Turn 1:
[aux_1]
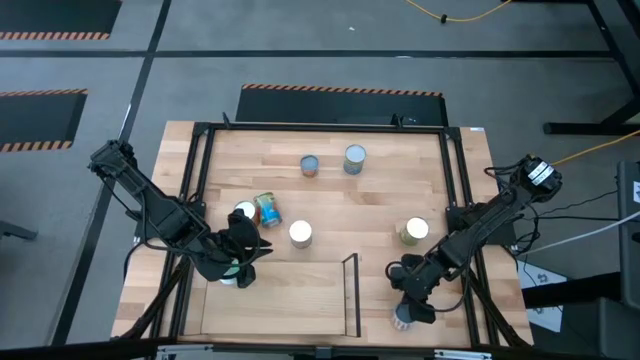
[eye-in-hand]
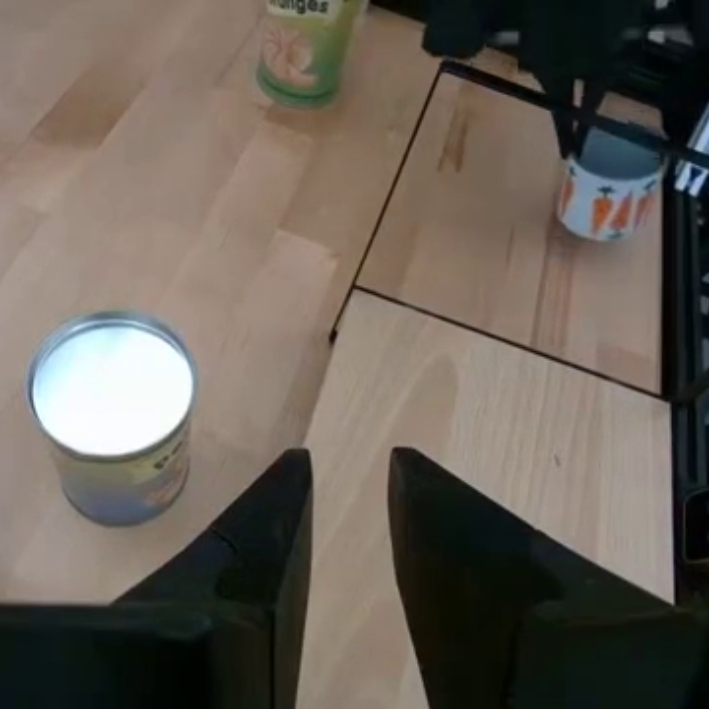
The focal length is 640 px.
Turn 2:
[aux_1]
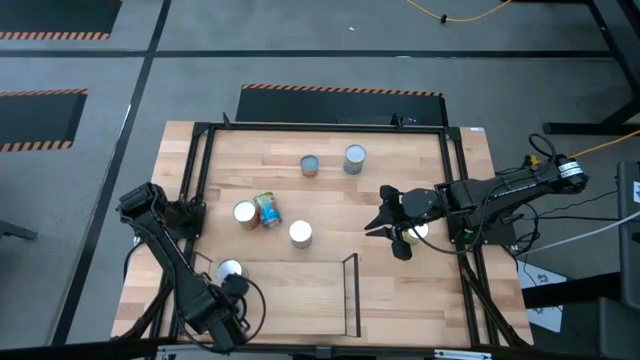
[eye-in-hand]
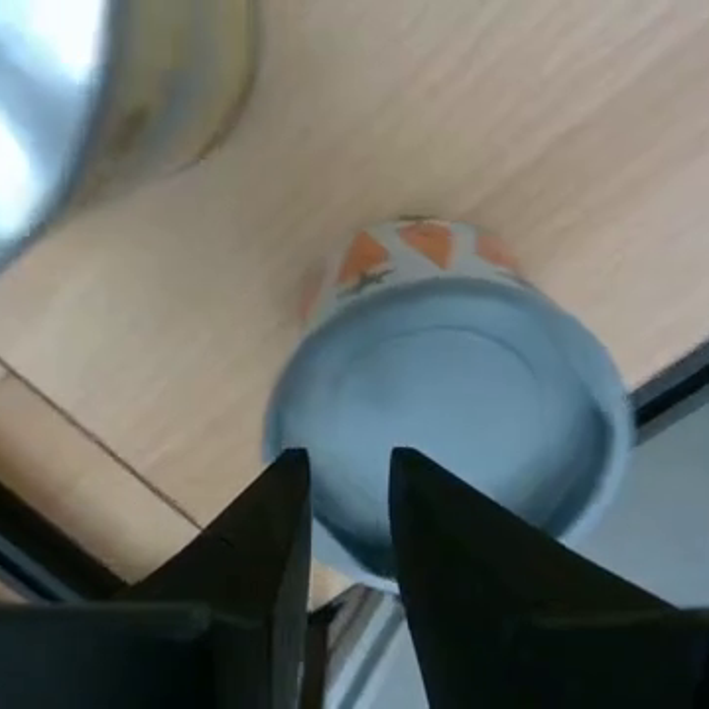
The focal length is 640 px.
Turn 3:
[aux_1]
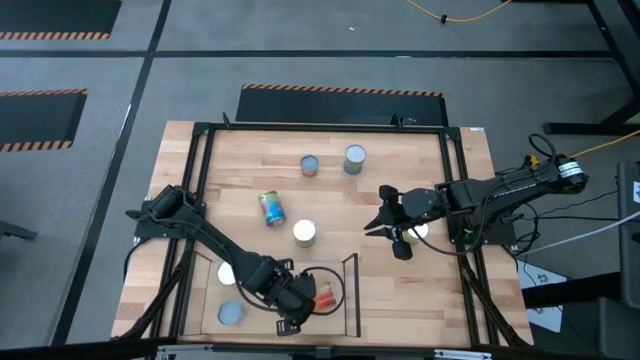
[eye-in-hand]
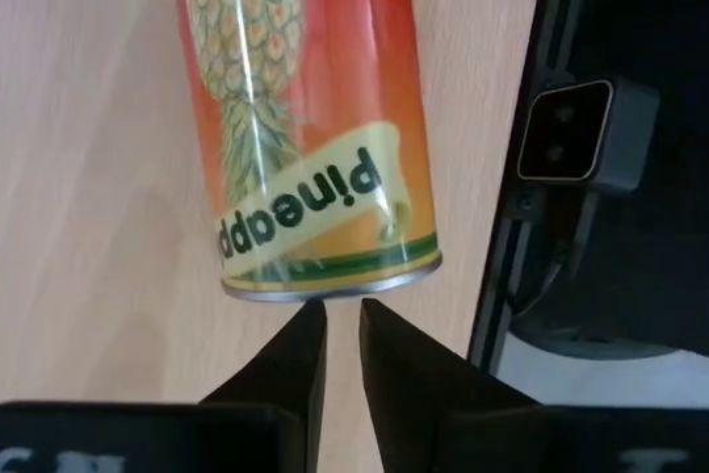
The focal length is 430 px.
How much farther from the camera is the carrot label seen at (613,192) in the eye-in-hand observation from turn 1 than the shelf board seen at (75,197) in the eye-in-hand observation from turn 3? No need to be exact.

285 millimetres

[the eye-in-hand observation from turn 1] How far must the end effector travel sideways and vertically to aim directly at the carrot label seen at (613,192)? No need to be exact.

212 millimetres right, 16 millimetres up

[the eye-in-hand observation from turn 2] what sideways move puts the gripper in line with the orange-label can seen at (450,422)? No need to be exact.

20 millimetres right

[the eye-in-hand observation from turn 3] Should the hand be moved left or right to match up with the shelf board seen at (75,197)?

left

